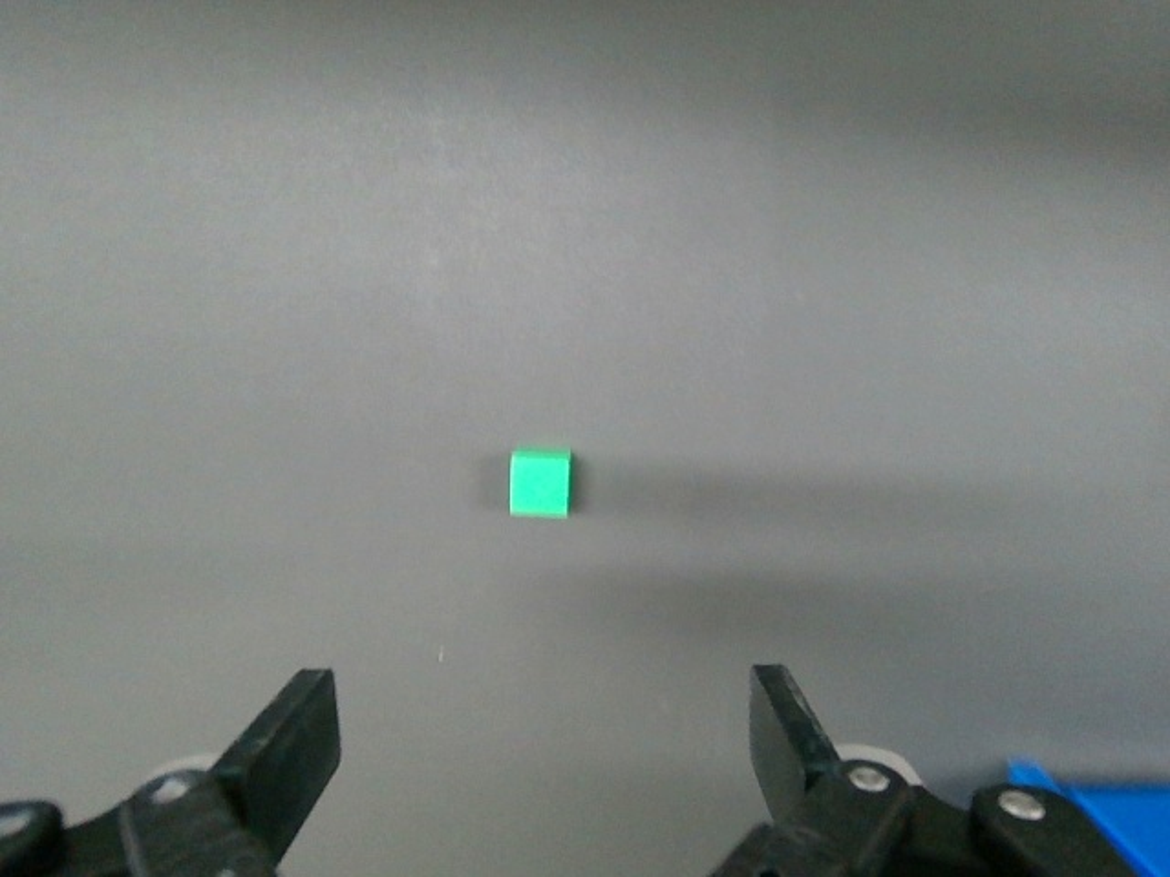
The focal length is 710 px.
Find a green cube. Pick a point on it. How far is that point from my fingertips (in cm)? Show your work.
Where the fingertips would meet: pixel (546, 714), depth ~ 16.4 cm
Green cube: pixel (540, 483), depth ~ 44.4 cm
Forward = object depth - fingertip depth = 44.4 - 16.4 = 28.0 cm
Right of the fingertips ~ -2.1 cm
Down from the fingertips ~ -3.9 cm
Total distance = sqrt(forward**2 + right**2 + down**2) = sqrt(28.0**2 + (-2.1)**2 + (-3.9)**2) = 28.3 cm
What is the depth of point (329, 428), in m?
0.459
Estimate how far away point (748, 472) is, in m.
0.459
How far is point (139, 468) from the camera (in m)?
0.465
